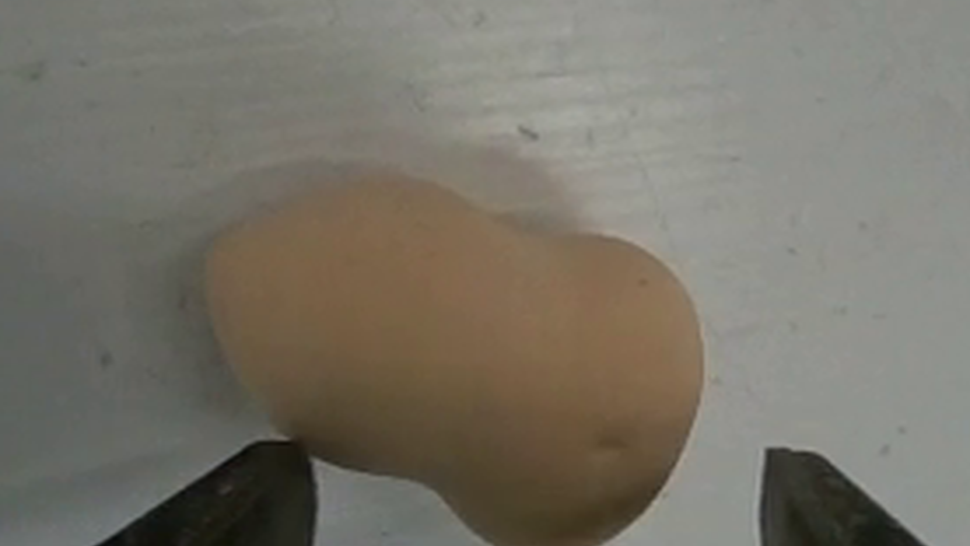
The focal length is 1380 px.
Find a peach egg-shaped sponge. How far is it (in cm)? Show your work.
Pixel: (460, 351)
Opposite edges: (233, 229), (681, 453)
Apparent span = sqrt((681 - 233)^2 + (453 - 229)^2) = 501 px
Real span ≈ 5.5 cm
Depth = focal length * real span / apparent span = 1380 * 5.5 / 501 = 15.1 cm
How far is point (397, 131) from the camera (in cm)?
16.5
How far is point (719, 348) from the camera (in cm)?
19.6
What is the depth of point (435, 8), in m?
0.160
